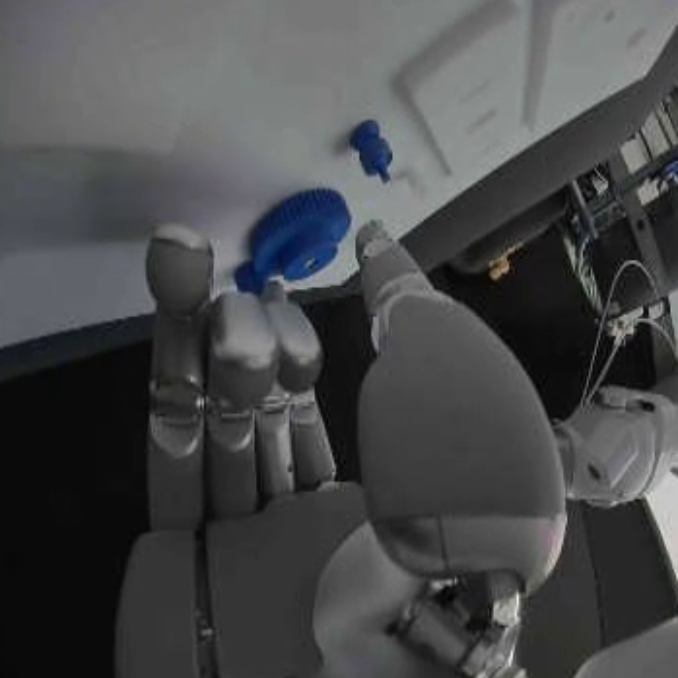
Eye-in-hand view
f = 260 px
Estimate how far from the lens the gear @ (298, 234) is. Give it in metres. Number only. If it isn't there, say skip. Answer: 0.128
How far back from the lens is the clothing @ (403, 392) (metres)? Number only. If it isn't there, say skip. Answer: skip
